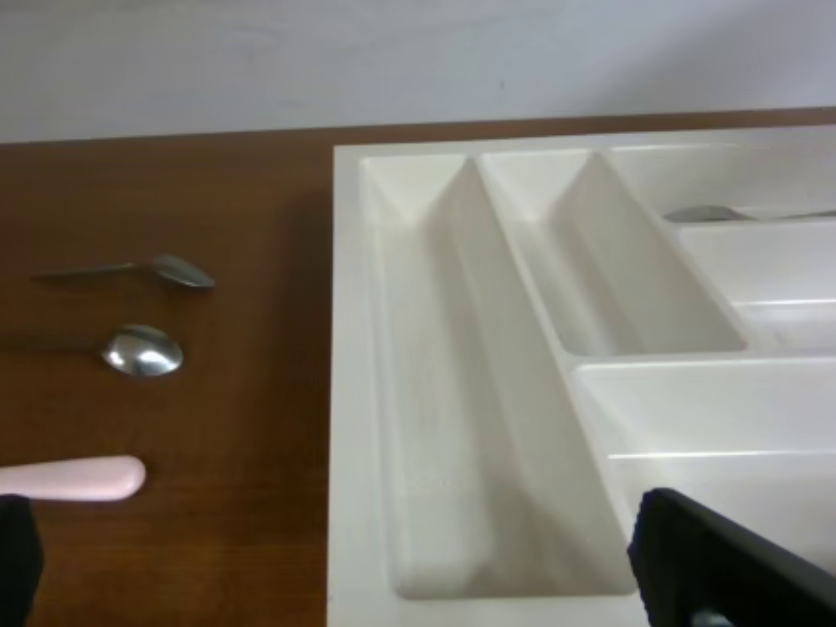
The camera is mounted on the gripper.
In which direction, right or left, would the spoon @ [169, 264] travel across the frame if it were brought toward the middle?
right

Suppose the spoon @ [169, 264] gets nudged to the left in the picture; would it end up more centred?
no

